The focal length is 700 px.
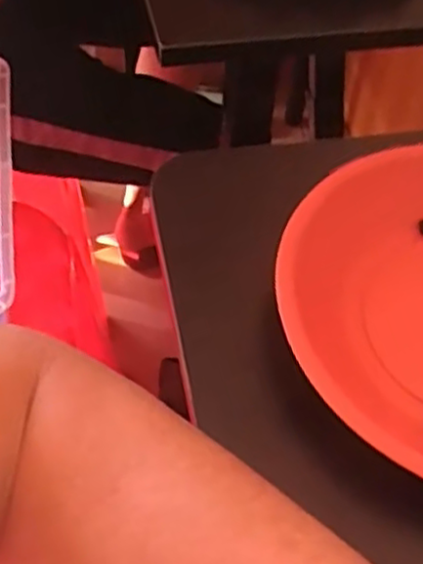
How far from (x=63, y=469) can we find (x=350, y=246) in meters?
0.19

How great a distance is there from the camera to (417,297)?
0.35 metres

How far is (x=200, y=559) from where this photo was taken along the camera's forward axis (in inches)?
8.02

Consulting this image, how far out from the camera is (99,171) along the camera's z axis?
848mm

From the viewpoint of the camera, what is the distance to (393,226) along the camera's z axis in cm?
36.7

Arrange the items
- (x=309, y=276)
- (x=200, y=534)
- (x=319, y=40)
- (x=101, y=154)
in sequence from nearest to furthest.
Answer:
(x=200, y=534) < (x=309, y=276) < (x=319, y=40) < (x=101, y=154)

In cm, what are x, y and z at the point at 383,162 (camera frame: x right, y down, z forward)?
(9.0, -6.2, 37.3)

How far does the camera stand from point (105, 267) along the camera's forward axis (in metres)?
1.34

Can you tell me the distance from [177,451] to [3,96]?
508 millimetres

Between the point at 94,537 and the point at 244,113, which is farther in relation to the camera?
the point at 244,113

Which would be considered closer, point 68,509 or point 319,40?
point 68,509

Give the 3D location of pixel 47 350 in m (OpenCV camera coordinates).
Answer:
(-0.059, 0.025, 0.253)

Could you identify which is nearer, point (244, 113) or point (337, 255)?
point (337, 255)

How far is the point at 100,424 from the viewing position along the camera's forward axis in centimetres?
23.2

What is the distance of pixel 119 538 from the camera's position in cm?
21.3

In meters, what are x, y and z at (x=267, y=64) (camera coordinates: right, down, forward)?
(0.039, -0.151, 0.501)

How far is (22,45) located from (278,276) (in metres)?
0.88

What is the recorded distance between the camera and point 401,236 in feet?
1.20

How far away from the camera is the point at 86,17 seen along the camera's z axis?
1.09 metres

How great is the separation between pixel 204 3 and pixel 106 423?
14.37 inches

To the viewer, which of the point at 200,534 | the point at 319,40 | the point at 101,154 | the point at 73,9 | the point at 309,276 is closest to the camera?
the point at 200,534

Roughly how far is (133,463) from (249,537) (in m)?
0.04

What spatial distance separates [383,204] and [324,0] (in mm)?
214
